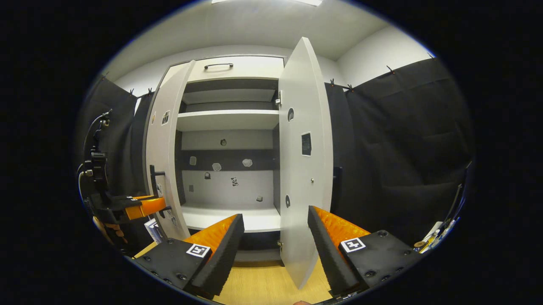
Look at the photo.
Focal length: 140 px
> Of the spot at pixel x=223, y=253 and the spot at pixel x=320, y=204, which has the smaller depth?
spot at pixel x=223, y=253
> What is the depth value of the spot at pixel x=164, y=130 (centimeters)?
19.5
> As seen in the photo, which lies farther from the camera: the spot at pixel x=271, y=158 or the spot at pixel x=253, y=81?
spot at pixel x=271, y=158
